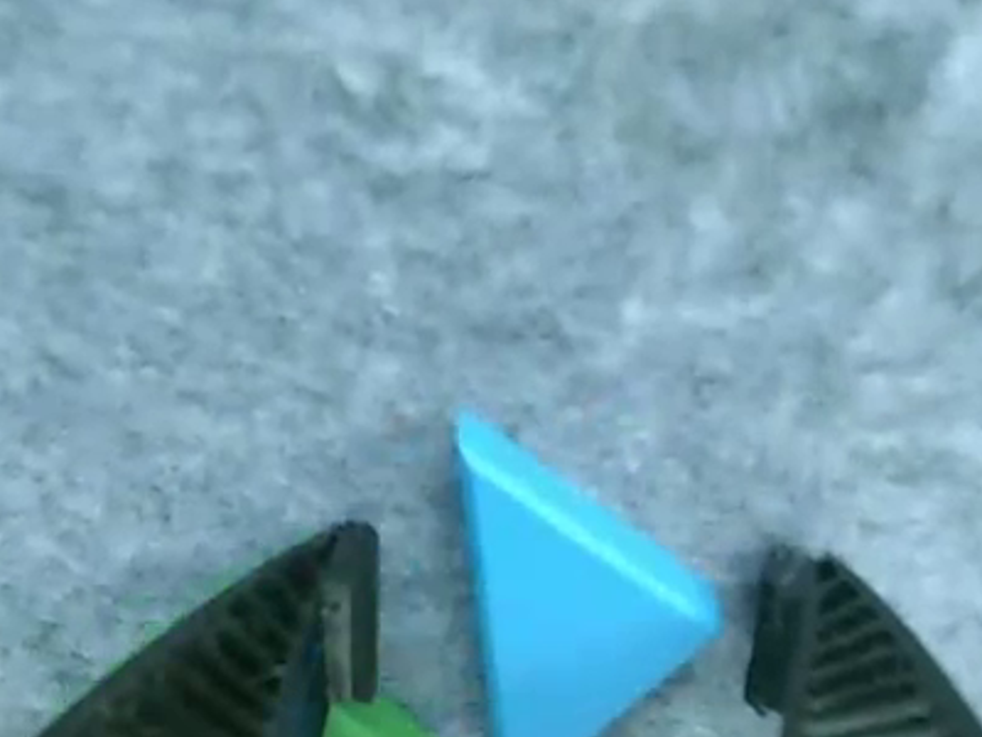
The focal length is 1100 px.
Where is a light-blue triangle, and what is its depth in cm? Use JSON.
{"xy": [592, 608], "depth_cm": 10.7}
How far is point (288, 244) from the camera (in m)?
0.105
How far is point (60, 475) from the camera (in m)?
0.115
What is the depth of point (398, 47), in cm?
9.7
